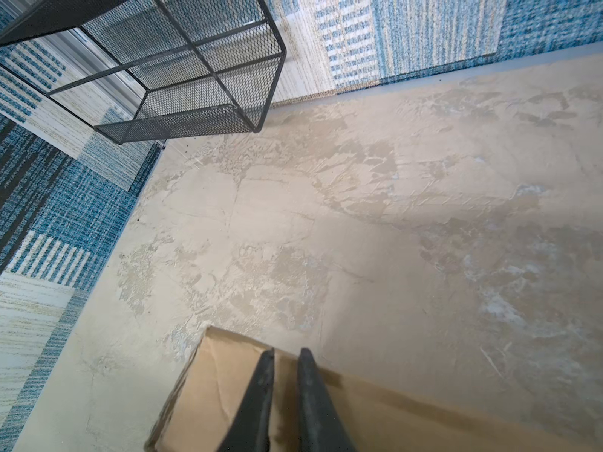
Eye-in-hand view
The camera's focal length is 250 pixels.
what depth is pixel <196, 221> at
[A] 0.638 m
[B] 0.394 m
[C] 1.034 m
B
what depth is pixel <401, 59> at
[A] 0.344 m
[B] 0.573 m
A
what depth is pixel <306, 238> at
[A] 0.301 m
[B] 0.504 m
[C] 0.843 m
[D] 0.180 m
A
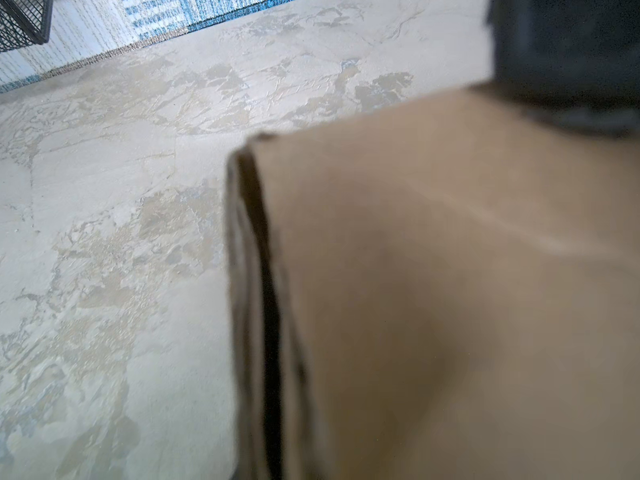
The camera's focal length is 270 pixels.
what depth is pixel <206, 84> at
[A] 0.272 m
[B] 0.583 m
A
what depth is pixel <172, 195> at
[A] 0.100 m
[B] 0.215 m
B
what depth is pixel <156, 128> at
[A] 0.154 m
[B] 0.246 m
B
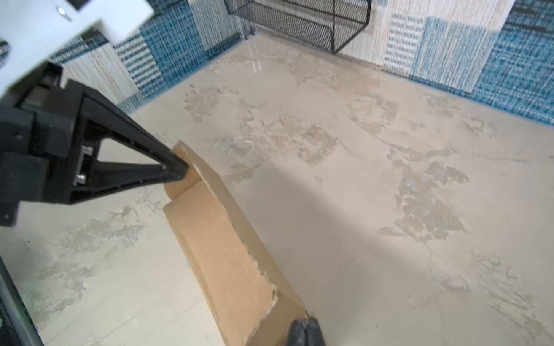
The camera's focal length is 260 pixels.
what depth is pixel <423, 269> at
[A] 0.866 m
[B] 0.303 m
[C] 1.463 m
[D] 0.513 m
B
what depth is pixel <478, 12> at
[A] 0.246 m
[B] 0.430 m
B
what depth is pixel <421, 78> at
[A] 1.014 m
[B] 0.557 m
B
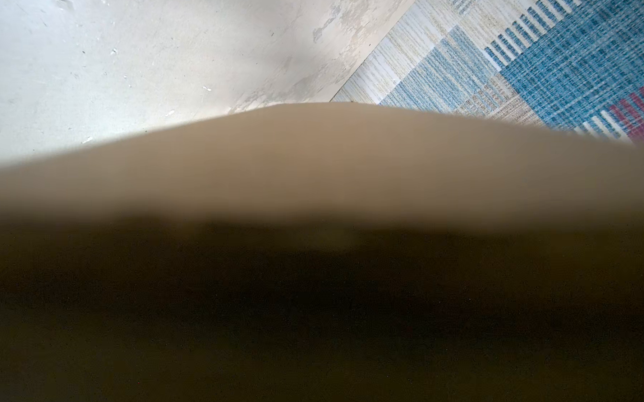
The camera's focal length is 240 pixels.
what depth is pixel <520, 97> at
[A] 0.576 m
[B] 0.273 m
A
what depth is pixel <397, 58> at
[A] 0.640 m
[B] 0.345 m
[C] 0.186 m
A
what depth is pixel <76, 43> at
[A] 0.624 m
[B] 1.289 m
[C] 0.302 m
[D] 0.146 m
D
